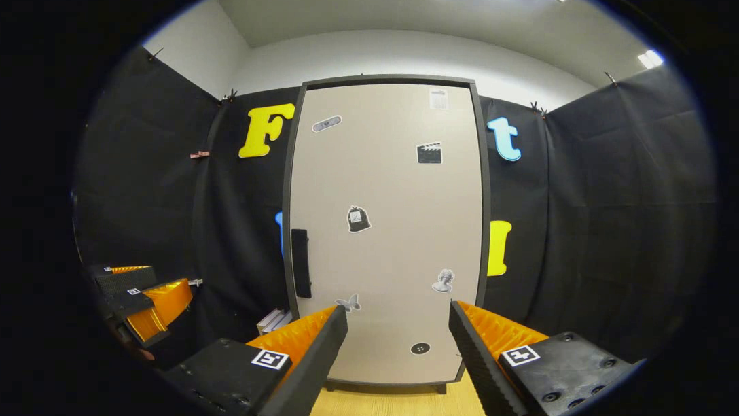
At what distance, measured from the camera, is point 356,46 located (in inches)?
42.40

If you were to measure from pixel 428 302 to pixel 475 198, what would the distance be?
0.815 feet

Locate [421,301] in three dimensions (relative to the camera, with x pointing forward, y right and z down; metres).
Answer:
(0.381, 0.097, 0.208)

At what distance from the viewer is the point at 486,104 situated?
797 mm

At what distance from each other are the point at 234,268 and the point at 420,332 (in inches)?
33.43

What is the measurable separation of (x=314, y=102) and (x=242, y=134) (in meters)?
0.739

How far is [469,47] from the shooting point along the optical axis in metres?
0.946

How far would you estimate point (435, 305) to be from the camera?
1.238 feet

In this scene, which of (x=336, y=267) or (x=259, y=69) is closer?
(x=336, y=267)

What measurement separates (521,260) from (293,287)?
840 mm

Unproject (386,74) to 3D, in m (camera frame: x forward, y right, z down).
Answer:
(0.392, 0.028, -0.330)

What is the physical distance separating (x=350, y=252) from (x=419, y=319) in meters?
0.210

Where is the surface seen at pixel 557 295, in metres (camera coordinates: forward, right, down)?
(0.598, 0.793, 0.437)

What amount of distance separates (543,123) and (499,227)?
0.677 m

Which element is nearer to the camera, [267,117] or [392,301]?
[392,301]

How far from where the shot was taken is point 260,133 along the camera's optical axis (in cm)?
93.2

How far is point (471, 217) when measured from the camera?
1.219 feet

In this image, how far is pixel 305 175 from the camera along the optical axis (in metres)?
0.396

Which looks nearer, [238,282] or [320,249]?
[320,249]

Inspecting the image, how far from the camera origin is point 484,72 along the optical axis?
0.925 meters

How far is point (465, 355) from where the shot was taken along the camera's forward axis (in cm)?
9.2
